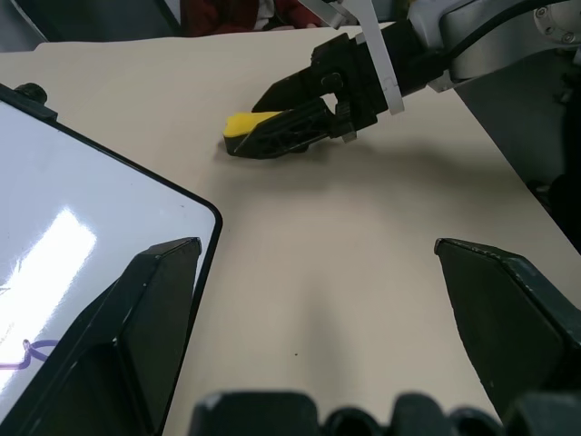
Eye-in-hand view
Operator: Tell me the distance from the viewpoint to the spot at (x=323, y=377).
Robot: roughly 0.168 m
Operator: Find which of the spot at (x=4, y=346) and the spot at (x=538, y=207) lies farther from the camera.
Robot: the spot at (x=538, y=207)
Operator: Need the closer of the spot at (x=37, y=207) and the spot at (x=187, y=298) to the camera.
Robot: the spot at (x=187, y=298)
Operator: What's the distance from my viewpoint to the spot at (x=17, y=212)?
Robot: roughly 0.151 m
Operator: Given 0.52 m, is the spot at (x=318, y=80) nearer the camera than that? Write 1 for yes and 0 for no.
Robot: 1
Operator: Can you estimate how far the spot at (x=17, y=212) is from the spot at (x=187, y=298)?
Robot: roughly 0.111 m
